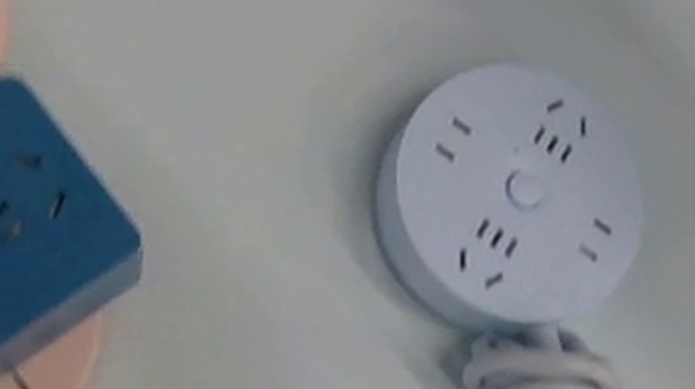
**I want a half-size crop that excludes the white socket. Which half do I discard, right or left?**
right

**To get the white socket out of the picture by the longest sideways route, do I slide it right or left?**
left

